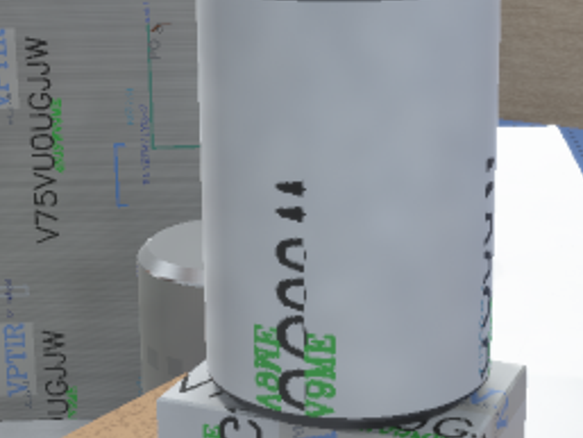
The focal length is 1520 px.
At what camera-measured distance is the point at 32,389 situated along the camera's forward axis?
67.5 cm

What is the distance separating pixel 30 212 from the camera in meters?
0.651

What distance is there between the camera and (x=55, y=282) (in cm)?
66.1

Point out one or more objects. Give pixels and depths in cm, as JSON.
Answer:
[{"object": "can", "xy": [348, 187], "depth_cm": 34.7}]

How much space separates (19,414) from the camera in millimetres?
678
